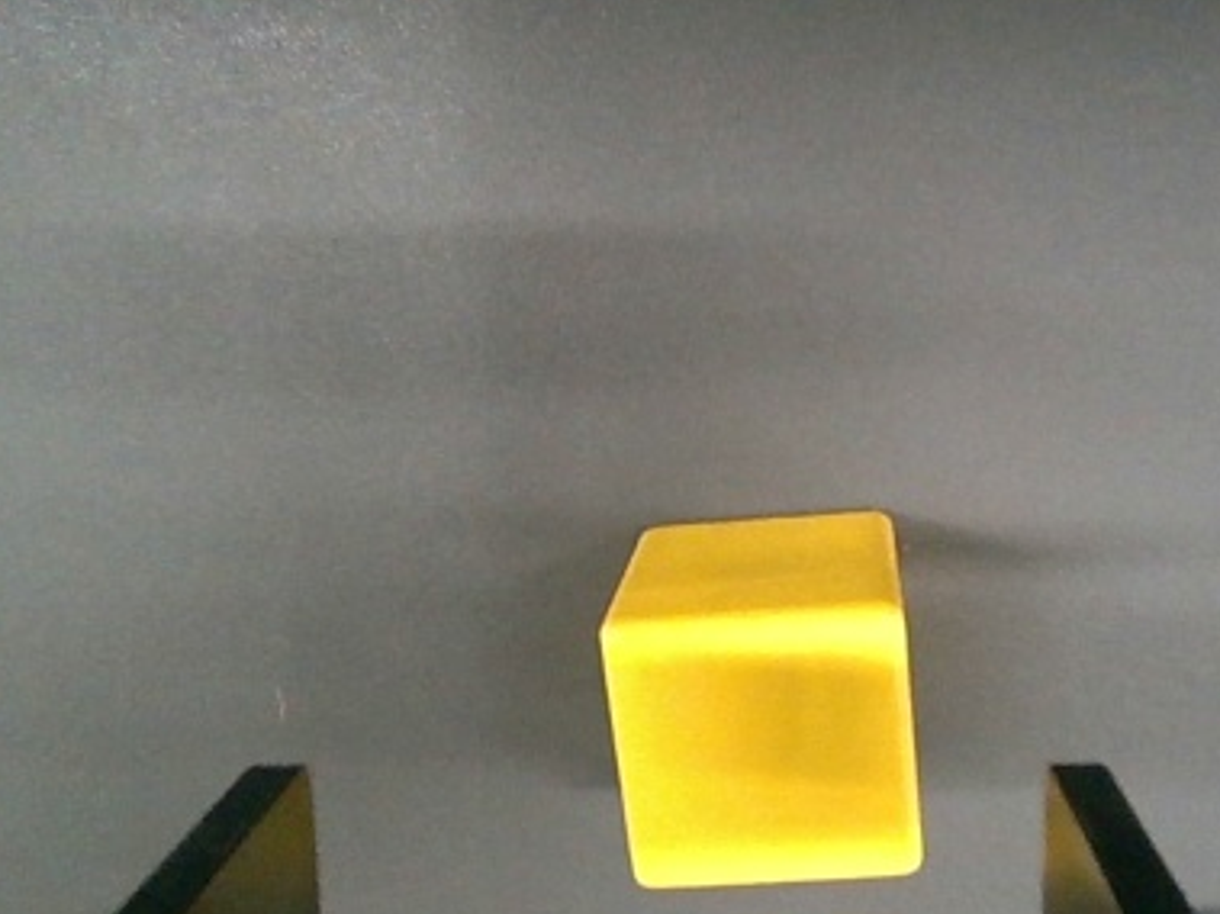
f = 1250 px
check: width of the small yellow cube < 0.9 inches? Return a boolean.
false

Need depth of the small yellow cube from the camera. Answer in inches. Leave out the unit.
8.0

